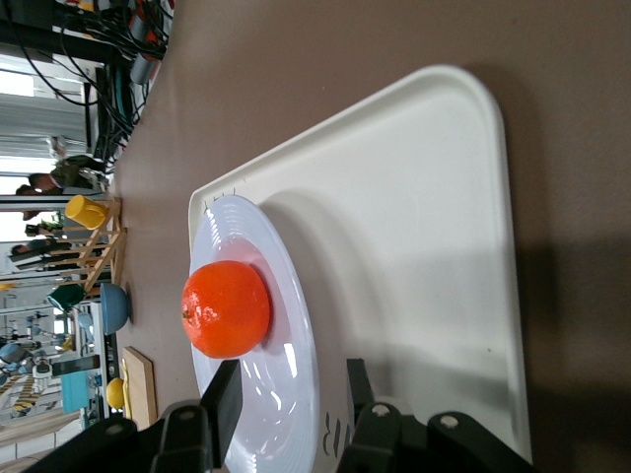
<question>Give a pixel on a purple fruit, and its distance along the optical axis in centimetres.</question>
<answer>This photo doesn't show any purple fruit.</answer>
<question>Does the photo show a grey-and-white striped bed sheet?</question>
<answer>no</answer>
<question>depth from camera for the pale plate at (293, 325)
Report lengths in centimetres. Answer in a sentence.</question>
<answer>It's about 22.5 cm away.</answer>
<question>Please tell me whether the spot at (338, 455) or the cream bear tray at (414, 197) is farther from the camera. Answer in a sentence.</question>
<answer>The spot at (338, 455) is the farther one.</answer>
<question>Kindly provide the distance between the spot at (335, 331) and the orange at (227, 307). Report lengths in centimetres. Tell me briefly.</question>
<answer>Around 8.1 cm.</answer>
